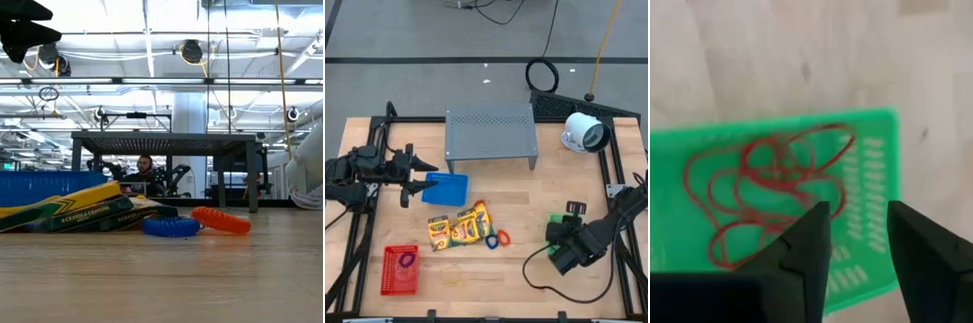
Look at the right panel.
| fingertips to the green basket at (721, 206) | 0.115 m |
